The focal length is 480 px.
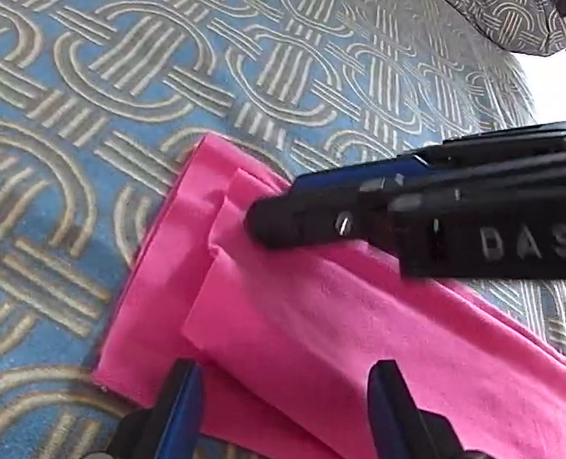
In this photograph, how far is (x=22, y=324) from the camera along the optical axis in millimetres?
104

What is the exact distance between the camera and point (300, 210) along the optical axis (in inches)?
5.56

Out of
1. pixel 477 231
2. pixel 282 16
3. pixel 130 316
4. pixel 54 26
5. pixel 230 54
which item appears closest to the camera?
pixel 477 231

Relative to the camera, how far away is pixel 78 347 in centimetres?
11.0

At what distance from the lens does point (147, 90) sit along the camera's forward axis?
17.9cm

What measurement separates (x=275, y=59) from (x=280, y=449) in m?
0.195

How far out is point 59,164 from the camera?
137 mm

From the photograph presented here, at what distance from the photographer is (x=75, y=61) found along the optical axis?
166 millimetres

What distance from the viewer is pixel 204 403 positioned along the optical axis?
0.115m

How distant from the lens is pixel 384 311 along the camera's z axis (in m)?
0.167

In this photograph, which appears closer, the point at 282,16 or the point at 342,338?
the point at 342,338

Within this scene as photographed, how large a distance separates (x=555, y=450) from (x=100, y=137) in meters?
0.224

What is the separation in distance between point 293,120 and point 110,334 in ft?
0.455

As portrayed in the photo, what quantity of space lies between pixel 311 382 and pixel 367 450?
0.027m

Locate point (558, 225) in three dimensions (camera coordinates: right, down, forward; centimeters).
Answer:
(4.8, -0.1, 7.3)

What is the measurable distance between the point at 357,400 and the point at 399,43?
320 mm

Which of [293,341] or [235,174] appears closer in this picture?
[293,341]

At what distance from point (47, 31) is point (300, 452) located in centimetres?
18.1

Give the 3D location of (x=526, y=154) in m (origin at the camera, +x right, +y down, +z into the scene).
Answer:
(0.081, -0.026, 0.144)

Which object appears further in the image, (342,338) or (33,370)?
(342,338)

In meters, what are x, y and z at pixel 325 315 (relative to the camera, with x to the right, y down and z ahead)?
(0.014, 0.028, 0.152)

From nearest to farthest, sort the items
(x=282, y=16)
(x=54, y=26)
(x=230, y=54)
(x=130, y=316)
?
(x=130, y=316), (x=54, y=26), (x=230, y=54), (x=282, y=16)

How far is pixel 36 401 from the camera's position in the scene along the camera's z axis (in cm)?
9.5
